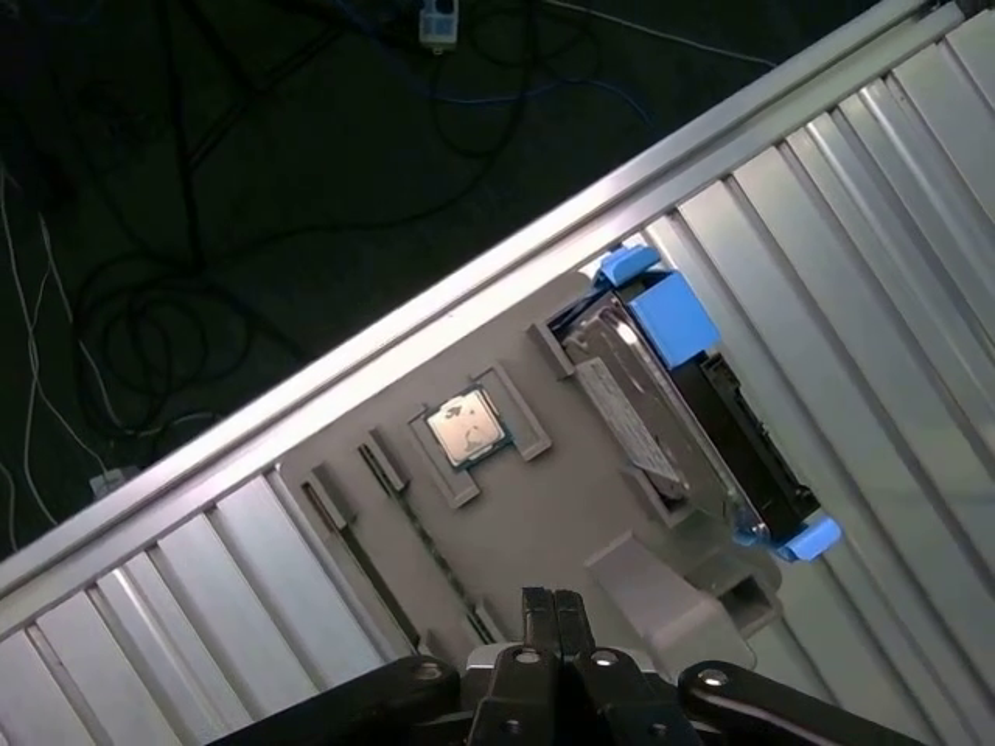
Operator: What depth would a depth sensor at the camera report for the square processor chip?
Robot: 33.1 centimetres
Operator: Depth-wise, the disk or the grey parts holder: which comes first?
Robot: the disk
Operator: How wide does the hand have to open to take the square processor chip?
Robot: 3.6 centimetres
